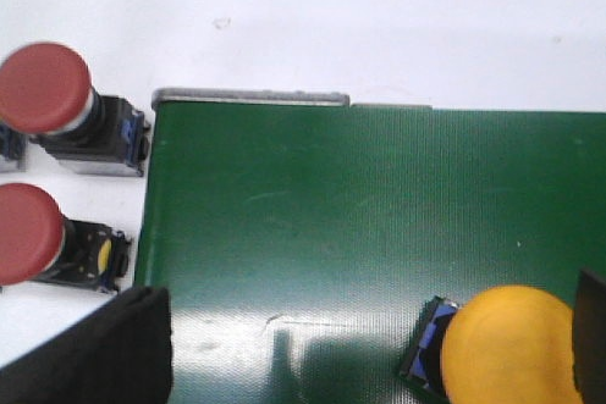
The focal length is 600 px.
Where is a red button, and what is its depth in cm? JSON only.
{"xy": [21, 219], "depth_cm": 22.1}
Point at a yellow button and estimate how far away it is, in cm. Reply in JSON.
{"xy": [507, 355], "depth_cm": 13.3}
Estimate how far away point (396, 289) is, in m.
0.221
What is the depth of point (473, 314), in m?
0.138
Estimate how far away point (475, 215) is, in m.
0.229
